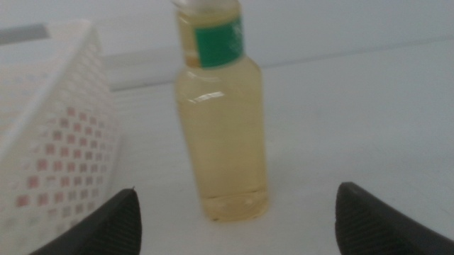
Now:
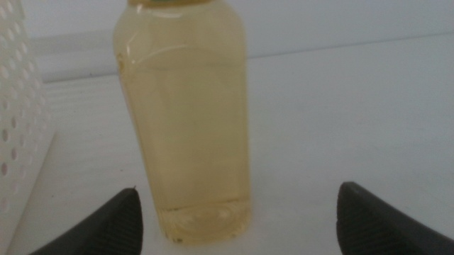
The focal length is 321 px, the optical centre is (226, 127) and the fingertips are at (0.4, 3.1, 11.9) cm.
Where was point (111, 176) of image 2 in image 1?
[166, 171]
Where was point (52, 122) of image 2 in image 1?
[118, 126]
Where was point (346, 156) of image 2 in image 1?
[350, 157]
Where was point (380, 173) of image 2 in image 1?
[376, 173]
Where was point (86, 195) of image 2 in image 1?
[149, 186]
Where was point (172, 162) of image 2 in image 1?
[211, 162]
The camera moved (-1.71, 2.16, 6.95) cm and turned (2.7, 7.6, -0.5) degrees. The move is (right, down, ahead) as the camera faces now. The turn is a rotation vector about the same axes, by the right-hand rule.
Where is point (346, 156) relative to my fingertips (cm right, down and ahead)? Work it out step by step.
Match in image 1: (350, 157)
Lens distortion: small
Corrected for the turn = (350, 157) rotated by (-2.7, -7.6, 0.5) degrees = (303, 172)
Parallax in x = 303 - 346 = -43 px
Pixels from centre = 303 - 226 = 77 px
Depth = (focal length * move right - pixels from centre * move ahead) / parallax = (321 * (-1.71) - 77 * 6.95) / (-43) = (-548.91 - 535.15) / (-43) = -1084.06 / (-43) = 25.2 cm
Right of the camera = (x - centre x) * depth / focal length = (346 - 226) * 25.2 / 321 = 9.4 cm
Down from the camera = (y - centre y) * depth / focal length = (156 - 127) * 25.2 / 321 = 2.3 cm
Offset = (right, down, depth) - fingertips = (9.4, 2.3, 25.2) - (0.4, 3.1, 11.9) = (9.0, -0.8, 13.3) cm
Between the fingers? no
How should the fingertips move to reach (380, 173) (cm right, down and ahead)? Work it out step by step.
Match in image 1: (376, 173)
Lens distortion: small
Corrected for the turn = (376, 173) rotated by (-2.7, -7.6, 0.5) degrees = (327, 187)
Parallax in x = 327 - 380 = -53 px
Pixels from centre = 327 - 226 = 101 px
Depth = (focal length * move right - pixels from centre * move ahead) / parallax = (321 * (-1.71) - 101 * 6.95) / (-53) = (-548.91 - 701.95) / (-53) = -1250.86 / (-53) = 23.6 cm
Right of the camera = (x - centre x) * depth / focal length = (380 - 226) * 23.6 / 321 = 11.3 cm
Down from the camera = (y - centre y) * depth / focal length = (173 - 127) * 23.6 / 321 = 3.4 cm
Offset = (right, down, depth) - fingertips = (11.3, 3.4, 23.6) - (0.4, 3.1, 11.9) = (10.9, 0.3, 11.7) cm
Between the fingers? no
